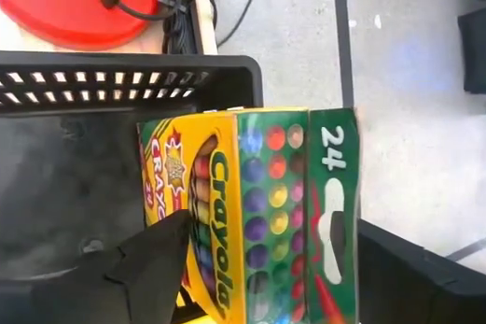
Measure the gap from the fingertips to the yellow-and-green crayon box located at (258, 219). Estimated at 2.5 cm.
